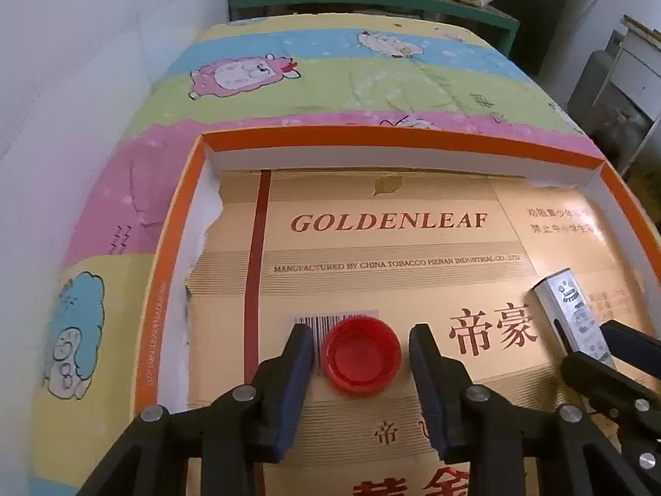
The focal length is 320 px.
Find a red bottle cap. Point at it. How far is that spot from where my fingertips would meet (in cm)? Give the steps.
Where the fingertips would meet: at (362, 333), depth ≈ 13.1 cm
Red bottle cap: at (360, 350), depth ≈ 12.2 cm
Ahead = object depth − fingertip depth = 12.2 − 13.1 = -0.9 cm
Right of the fingertips ≈ -0.1 cm
Down from the fingertips ≈ 0.5 cm
Total distance = √(ahead² + right² + down²) = √((-0.9)² + (-0.1)² + 0.5²) = 1.0 cm
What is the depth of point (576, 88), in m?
1.272
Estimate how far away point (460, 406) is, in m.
0.075
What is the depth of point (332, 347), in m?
0.119
